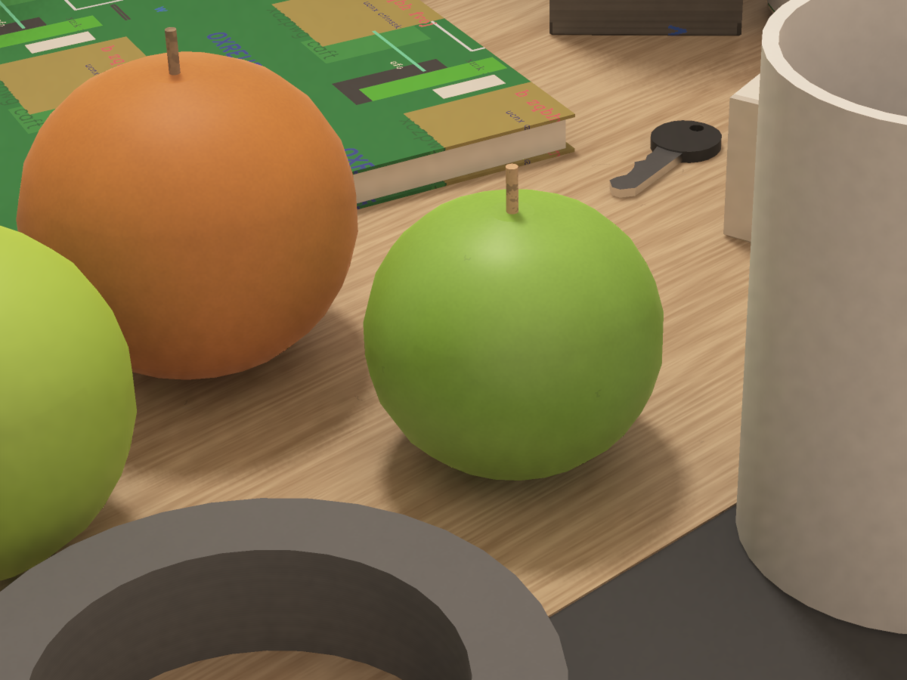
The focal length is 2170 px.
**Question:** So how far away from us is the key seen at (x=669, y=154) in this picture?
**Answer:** 58.1cm

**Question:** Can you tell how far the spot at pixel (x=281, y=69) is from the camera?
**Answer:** 61.4cm

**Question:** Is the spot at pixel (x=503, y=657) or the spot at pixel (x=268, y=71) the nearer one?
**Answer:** The spot at pixel (x=503, y=657)

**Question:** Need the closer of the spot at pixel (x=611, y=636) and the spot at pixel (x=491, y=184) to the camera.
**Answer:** The spot at pixel (x=611, y=636)

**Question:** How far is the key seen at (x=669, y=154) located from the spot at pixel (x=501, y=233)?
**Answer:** 15.8cm

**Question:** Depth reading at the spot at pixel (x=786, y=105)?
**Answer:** 37.9cm

